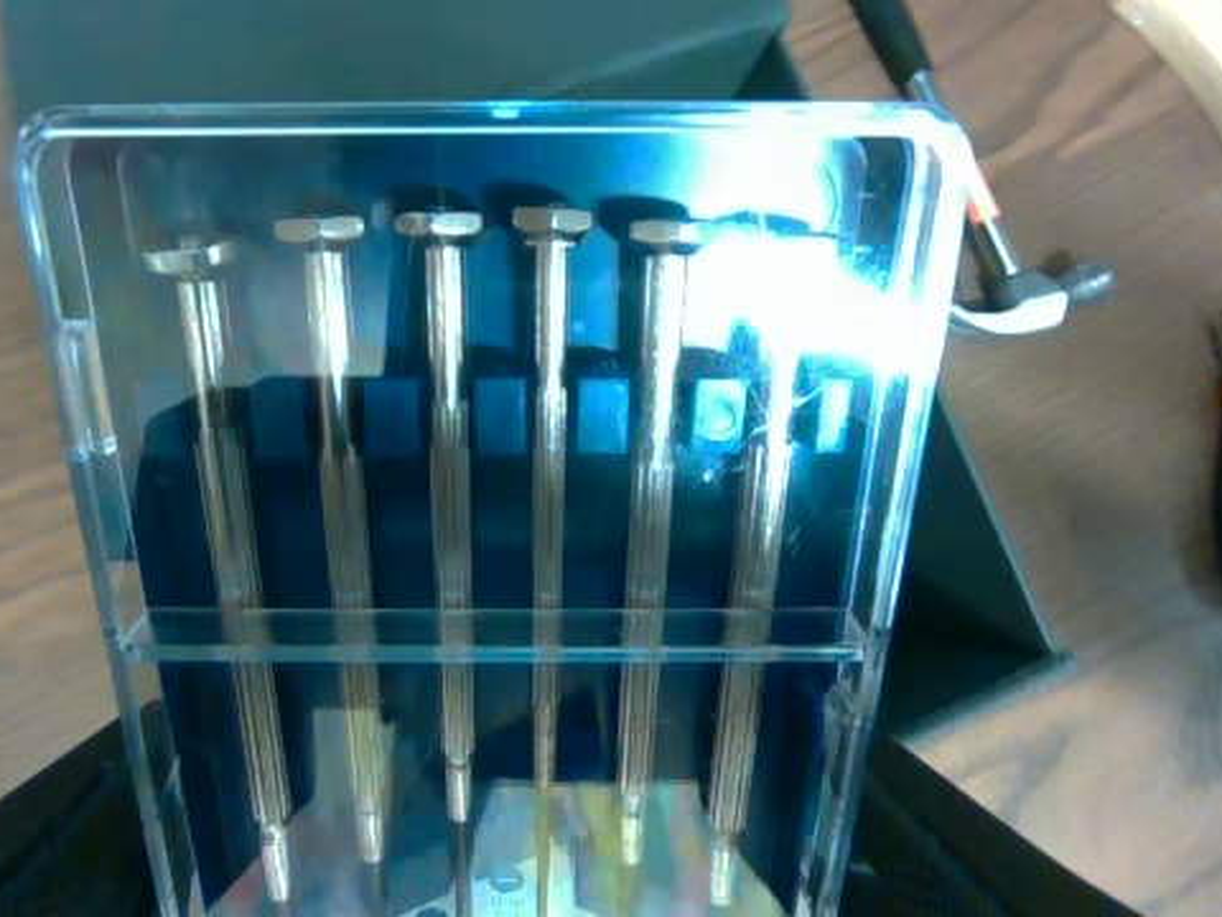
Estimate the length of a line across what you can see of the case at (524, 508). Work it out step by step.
True size: about 7.3 cm
Edges: (79, 511), (909, 506)
Size in pixels = sqrt((909 - 79)^2 + (511 - 506)^2) = 830 px
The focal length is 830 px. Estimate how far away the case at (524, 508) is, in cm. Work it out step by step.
Distance from the camera = focal length * true size / size in pixels = 830 * 7.3 / 830 = 7.3 cm
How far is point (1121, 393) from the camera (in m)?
0.303
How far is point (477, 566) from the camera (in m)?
0.076
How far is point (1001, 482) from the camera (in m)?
0.293
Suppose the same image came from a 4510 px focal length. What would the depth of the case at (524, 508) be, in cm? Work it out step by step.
Distance from the camera = focal length * true size / size in pixels = 4510 * 7.3 / 830 = 39.7 cm
